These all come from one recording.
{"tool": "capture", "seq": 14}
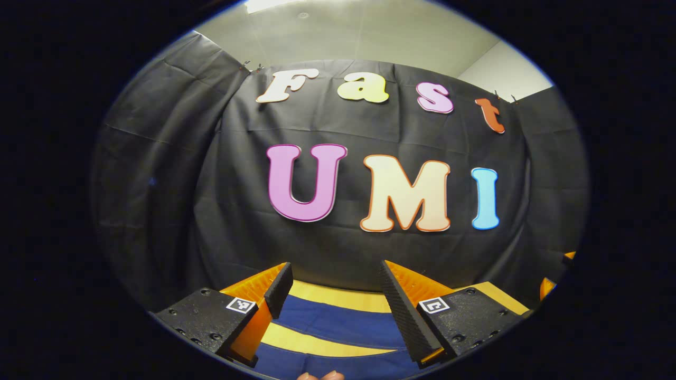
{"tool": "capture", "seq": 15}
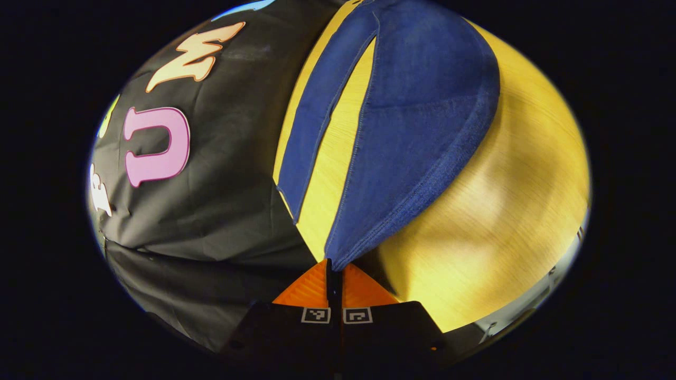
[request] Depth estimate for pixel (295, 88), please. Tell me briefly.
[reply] It's roughly 49.9 centimetres from the lens.
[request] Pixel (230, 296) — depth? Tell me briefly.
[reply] 45.0 centimetres or so.
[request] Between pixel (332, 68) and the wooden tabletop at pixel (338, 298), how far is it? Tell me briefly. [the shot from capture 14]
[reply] Around 122.3 centimetres, point to point.
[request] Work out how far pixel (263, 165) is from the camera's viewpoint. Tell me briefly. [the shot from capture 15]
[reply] I'd estimate 62.3 centimetres.
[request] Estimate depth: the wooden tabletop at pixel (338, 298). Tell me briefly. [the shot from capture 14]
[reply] It's 55.5 centimetres away.
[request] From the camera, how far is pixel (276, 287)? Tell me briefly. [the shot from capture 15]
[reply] It's about 59.3 centimetres away.
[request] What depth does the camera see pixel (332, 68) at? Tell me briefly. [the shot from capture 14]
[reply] I'd say 66.0 centimetres.
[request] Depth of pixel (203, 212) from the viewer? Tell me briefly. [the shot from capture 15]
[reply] Pixel (203, 212) sits about 53.1 centimetres away.
